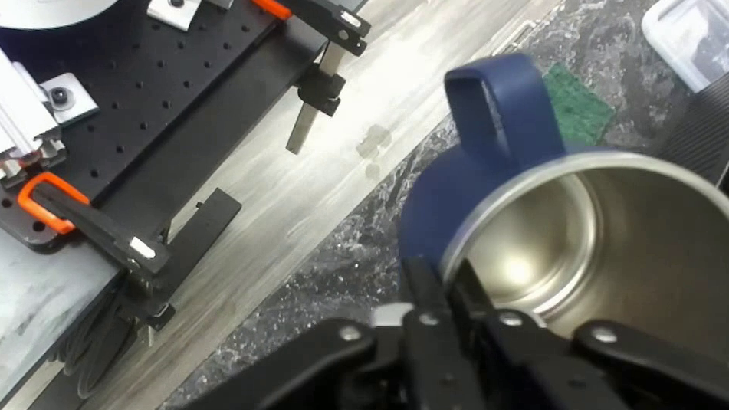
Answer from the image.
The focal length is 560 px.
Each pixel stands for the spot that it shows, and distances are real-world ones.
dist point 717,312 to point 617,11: 53cm
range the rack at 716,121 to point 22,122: 45cm
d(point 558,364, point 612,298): 11cm
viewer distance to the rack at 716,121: 39cm
